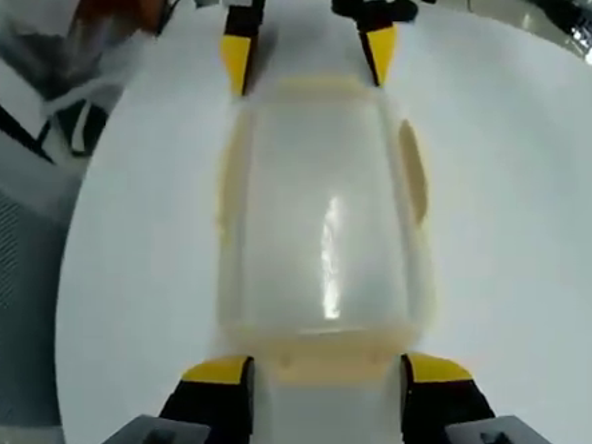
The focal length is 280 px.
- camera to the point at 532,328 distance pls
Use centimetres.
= 12.2
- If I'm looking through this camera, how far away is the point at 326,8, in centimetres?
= 26.9
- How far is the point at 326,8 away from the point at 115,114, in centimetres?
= 26.3
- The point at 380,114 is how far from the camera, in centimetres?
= 19.1
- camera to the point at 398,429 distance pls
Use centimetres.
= 11.1
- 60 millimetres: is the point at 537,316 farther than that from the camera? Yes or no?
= Yes
